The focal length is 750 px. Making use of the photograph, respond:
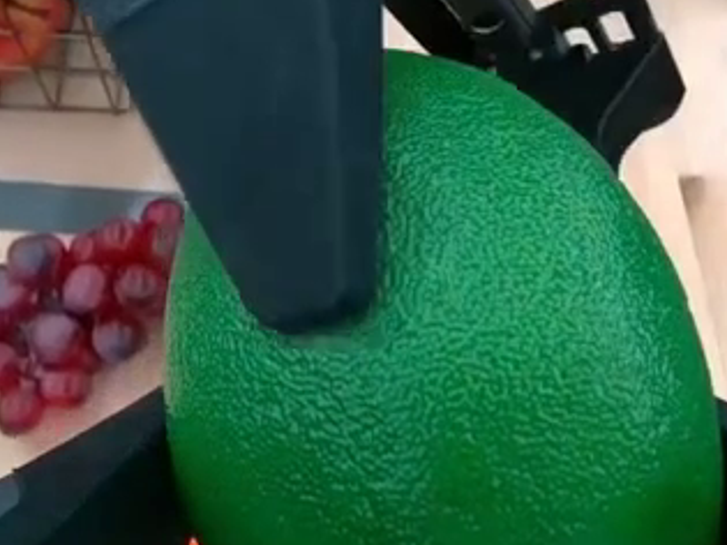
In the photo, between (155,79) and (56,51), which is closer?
(155,79)

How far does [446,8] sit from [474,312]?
0.349 ft

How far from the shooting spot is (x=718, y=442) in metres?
0.081

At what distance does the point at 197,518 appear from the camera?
3.25 inches

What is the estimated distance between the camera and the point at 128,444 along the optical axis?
83 mm

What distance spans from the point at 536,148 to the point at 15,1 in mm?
304

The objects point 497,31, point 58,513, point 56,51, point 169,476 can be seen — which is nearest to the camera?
point 58,513

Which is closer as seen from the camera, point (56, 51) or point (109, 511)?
point (109, 511)

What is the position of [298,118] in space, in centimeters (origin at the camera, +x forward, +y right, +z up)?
(6.8, -0.6, 1.4)

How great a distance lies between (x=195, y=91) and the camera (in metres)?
0.072

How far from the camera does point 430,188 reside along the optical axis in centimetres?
7.2

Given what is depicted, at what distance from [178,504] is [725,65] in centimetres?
44.6

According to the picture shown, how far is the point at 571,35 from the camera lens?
0.581 feet

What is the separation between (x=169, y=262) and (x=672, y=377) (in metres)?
0.231

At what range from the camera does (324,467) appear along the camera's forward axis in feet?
0.230

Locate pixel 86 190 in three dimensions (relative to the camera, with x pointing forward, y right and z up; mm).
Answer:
(340, -127, 37)

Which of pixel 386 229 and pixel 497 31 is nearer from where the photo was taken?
pixel 386 229

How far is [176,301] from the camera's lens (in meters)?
0.083

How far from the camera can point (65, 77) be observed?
1.203 ft

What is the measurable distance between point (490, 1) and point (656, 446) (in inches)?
4.18

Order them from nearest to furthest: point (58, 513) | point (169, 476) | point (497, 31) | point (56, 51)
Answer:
point (58, 513) → point (169, 476) → point (497, 31) → point (56, 51)

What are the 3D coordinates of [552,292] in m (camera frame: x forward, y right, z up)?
(0.070, 0.018, -0.002)
